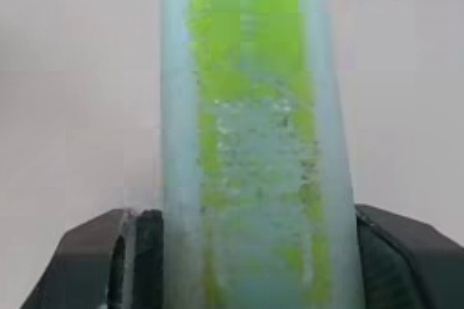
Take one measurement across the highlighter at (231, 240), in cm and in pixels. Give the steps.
Actual span ≈ 2.3 cm
Edges: (163, 241), (356, 239)
Span in pixels = √((356 - 163)² + (241 - 239)²) = 193 px
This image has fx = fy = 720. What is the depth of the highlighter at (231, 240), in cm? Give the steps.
Distance = focal length · actual span / span in pixels = 720 · 2.3 / 193 = 8.6 cm
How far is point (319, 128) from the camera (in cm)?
9.1
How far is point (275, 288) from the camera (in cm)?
8.1
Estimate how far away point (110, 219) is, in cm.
9.1
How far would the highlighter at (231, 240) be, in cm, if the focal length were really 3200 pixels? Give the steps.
Distance = focal length · actual span / span in pixels = 3200 · 2.3 / 193 = 38.1 cm
